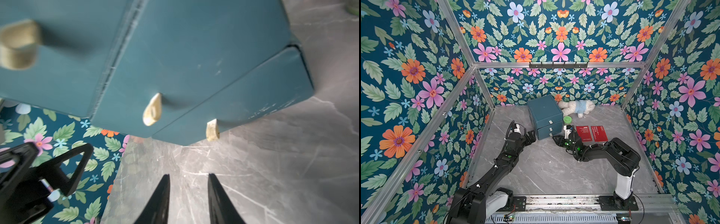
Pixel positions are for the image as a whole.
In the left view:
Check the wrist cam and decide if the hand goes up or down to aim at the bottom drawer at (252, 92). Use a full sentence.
To line up on the bottom drawer at (252, 92), the camera view shows the gripper should go up.
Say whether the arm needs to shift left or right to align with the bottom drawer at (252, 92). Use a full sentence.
The lateral correction needed for the bottom drawer at (252, 92) is to the right.
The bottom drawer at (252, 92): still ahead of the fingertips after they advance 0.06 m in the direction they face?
no
